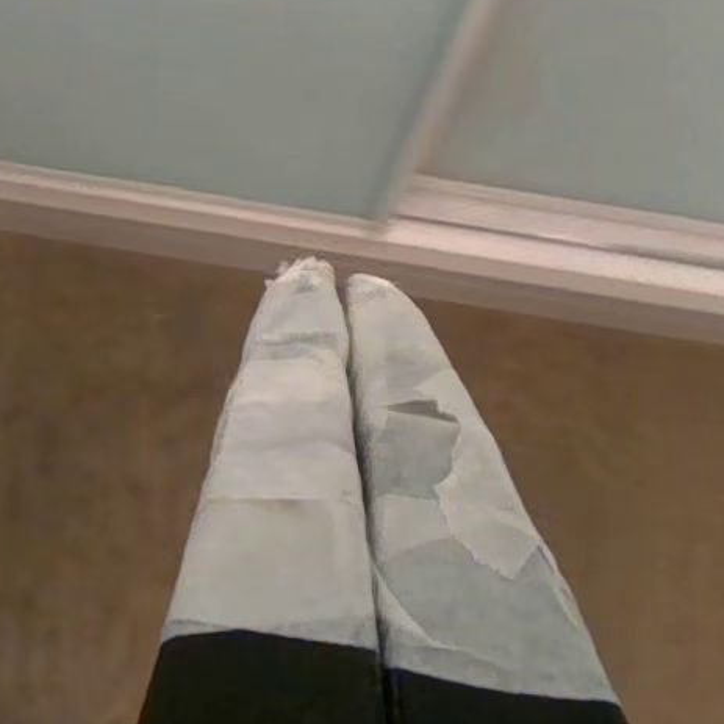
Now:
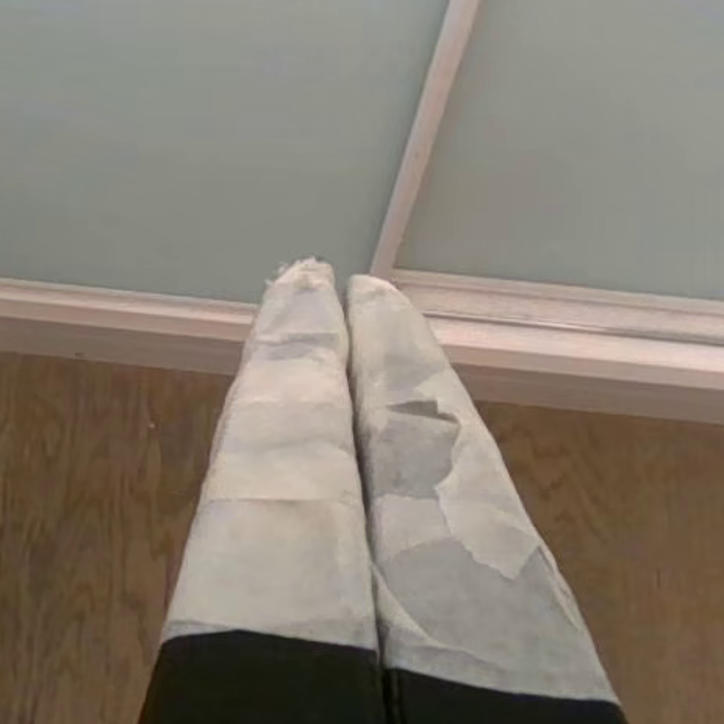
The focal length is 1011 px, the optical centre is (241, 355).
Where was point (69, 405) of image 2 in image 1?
[78, 292]
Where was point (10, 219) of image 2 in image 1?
[27, 103]
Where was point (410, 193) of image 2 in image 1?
[445, 104]
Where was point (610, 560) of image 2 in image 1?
[605, 475]
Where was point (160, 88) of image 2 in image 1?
out of view
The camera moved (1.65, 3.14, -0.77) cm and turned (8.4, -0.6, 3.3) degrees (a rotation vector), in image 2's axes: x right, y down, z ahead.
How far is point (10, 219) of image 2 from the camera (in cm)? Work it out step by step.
Match in image 1: (27, 103)
Lens distortion: small
Corrected for the turn = (27, 103) rotated by (-8.4, 0.6, -3.3) degrees = (34, 268)
Disparity in y = 268 - 219 = 49 px
Pixels from centre = 268 - 355 = -87 px
Depth = (focal length × move down - pixels from centre × move ahead) / disparity = (1011 × 3.14 - (-87) × (-0.77)) / 49 = (3174.54 - 66.99) / 49 = 3107.55 / 49 = 63.4 cm
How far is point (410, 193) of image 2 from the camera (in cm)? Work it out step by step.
Match in image 1: (445, 104)
Lens distortion: small
Corrected for the turn = (445, 104) rotated by (-8.4, 0.6, -3.3) degrees = (440, 245)
Disparity in y = 245 - 193 = 52 px
Pixels from centre = 245 - 355 = -110 px
Depth = (focal length × move down - pixels from centre × move ahead) / disparity = (1011 × 3.14 - (-110) × (-0.77)) / 52 = (3174.54 - 84.7) / 52 = 3089.84 / 52 = 59.4 cm
